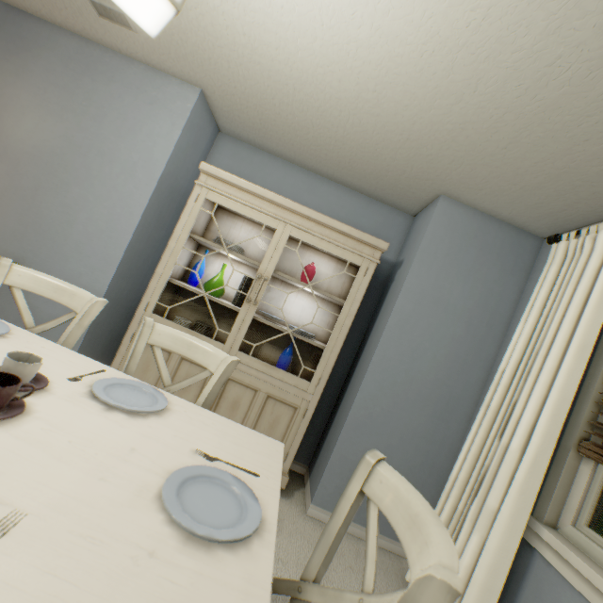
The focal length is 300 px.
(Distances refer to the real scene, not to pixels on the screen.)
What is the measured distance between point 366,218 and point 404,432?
181 centimetres

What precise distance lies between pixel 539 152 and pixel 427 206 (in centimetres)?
96

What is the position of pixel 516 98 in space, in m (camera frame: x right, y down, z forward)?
(0.94, -0.89, 1.32)

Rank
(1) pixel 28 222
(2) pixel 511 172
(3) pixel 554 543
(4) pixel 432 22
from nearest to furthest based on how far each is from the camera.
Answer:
(4) pixel 432 22
(3) pixel 554 543
(2) pixel 511 172
(1) pixel 28 222

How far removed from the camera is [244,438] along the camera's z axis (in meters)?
1.08

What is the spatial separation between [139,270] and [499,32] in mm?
2569

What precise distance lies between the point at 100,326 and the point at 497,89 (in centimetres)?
278

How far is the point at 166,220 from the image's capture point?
253cm

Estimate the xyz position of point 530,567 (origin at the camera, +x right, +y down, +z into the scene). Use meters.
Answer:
(1.06, 1.23, 1.39)

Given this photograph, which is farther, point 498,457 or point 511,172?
point 511,172

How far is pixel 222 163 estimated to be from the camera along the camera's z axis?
2.74 m

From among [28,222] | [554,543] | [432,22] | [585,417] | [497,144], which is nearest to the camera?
[432,22]

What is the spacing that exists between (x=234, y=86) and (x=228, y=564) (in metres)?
2.47

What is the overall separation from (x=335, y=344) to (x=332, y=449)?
0.76 meters

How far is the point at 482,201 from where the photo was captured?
2107mm

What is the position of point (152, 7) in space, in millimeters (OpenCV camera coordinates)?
(-375, -739, 757)

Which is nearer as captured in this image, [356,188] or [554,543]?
[554,543]

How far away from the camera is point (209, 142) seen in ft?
8.77

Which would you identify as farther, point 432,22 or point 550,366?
point 550,366

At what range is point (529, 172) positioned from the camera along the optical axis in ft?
5.54

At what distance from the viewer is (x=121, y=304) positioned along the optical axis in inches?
95.0

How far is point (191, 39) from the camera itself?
179 centimetres

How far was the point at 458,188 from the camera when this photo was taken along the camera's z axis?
2.09m
